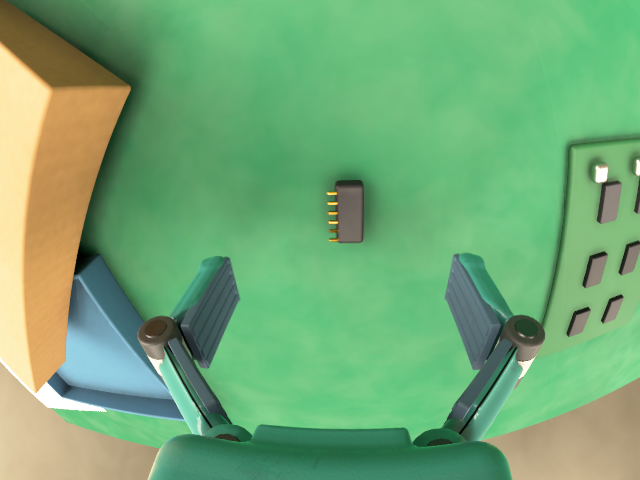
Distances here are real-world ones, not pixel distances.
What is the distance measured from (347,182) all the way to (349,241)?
31 mm

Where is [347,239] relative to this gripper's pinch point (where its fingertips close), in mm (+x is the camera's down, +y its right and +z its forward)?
(-17, 5, 22)

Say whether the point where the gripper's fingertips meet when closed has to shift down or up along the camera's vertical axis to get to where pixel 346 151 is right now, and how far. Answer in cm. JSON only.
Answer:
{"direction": "up", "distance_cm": 5.9}

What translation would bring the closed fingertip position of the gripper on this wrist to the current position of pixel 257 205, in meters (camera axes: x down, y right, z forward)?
(-0.035, -0.042, 0.026)

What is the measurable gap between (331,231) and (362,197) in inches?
0.89

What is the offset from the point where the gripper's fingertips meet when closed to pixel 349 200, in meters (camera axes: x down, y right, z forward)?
(-0.035, 0.005, 0.011)

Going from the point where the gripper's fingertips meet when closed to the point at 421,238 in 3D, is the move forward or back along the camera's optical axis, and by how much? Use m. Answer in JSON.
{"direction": "forward", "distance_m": 0.029}

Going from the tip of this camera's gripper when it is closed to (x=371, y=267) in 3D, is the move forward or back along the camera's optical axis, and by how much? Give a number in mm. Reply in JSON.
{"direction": "forward", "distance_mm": 41}

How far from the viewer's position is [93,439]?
138.3 centimetres

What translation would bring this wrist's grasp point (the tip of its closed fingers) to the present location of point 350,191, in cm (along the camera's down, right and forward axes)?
(-3.9, 0.5, 0.9)

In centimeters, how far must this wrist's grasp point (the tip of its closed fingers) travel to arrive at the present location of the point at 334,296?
5.6

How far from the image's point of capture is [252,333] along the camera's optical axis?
0.211 m

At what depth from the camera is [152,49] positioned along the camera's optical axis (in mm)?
120

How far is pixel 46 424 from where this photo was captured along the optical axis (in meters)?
1.097

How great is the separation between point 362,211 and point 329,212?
1.6 centimetres

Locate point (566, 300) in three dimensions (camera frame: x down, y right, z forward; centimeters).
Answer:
(4.4, 17.8, 17.3)

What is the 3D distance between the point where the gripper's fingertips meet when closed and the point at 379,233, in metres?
0.042

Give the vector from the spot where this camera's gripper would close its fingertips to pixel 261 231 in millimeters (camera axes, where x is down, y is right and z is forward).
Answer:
(-21, -41, 34)

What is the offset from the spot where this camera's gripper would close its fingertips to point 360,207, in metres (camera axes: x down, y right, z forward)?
(-0.032, 0.010, 0.013)

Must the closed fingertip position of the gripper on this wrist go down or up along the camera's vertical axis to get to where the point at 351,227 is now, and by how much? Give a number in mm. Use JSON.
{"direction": "up", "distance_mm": 23}
